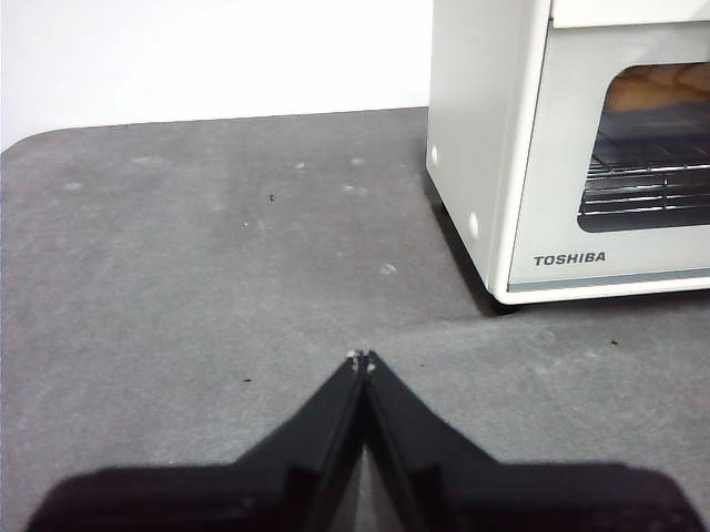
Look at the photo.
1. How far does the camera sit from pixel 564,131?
24.0cm.
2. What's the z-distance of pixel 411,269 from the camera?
37.9cm.
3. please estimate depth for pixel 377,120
68.8cm.
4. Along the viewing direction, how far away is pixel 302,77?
70.3cm.
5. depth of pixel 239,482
5.5cm.
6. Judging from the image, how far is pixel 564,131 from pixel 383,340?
15.6cm.
